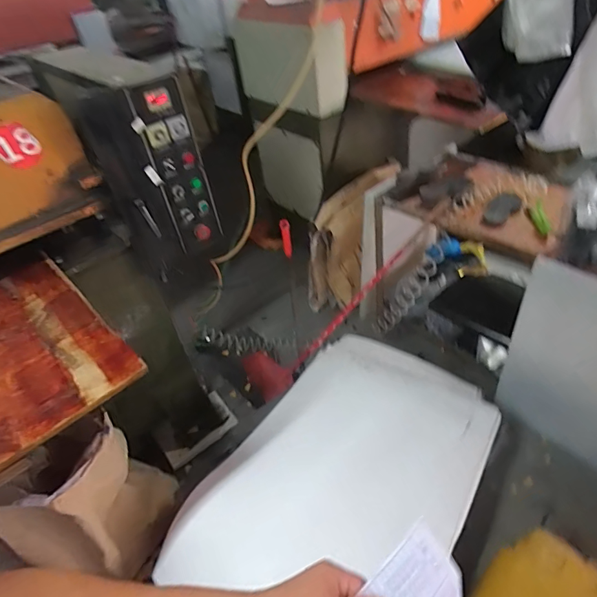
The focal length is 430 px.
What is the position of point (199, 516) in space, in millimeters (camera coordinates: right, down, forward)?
(-279, 628, 1305)

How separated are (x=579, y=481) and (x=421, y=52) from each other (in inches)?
74.39

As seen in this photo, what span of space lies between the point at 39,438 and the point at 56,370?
15.0cm

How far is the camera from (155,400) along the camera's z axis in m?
1.57

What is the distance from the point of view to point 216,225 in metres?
1.31

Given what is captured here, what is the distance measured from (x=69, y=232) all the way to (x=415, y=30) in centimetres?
165.8

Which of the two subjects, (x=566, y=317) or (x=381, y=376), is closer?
(x=566, y=317)

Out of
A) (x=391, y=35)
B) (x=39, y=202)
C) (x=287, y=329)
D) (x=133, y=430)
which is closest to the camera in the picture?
(x=39, y=202)

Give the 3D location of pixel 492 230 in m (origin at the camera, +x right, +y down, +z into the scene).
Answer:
(0.669, -0.235, 1.407)

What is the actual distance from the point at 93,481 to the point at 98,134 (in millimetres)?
826

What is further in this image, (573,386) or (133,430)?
(133,430)

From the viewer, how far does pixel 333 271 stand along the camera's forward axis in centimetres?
204.5

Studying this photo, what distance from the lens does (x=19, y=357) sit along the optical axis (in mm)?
904

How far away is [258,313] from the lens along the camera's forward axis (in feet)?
7.55

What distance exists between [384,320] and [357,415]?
531 mm

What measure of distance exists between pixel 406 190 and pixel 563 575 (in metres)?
1.24

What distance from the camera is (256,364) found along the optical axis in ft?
6.30

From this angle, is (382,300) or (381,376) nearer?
(381,376)

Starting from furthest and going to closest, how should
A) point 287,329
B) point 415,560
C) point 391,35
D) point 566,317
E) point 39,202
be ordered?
1. point 287,329
2. point 391,35
3. point 566,317
4. point 39,202
5. point 415,560

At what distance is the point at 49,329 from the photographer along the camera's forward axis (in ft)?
3.17

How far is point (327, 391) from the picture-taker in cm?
152.1

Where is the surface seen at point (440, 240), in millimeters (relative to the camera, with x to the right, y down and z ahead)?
(652, -269, 1898)

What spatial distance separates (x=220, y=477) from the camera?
4.486 ft
